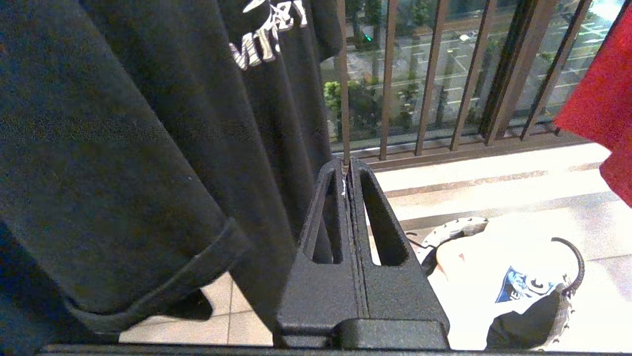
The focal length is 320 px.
What's the camera depth reading for the spot at x=402, y=149 (centimetres)? Digits only. 116.3
What's the camera depth reading for the spot at x=412, y=231 (centimetres)? Digits only. 124.7
What's the camera depth reading for the spot at x=591, y=53 (centimetres)? Digits only. 98.3
What's the camera depth reading for the spot at x=588, y=57 (centimetres)? Digits only. 99.0
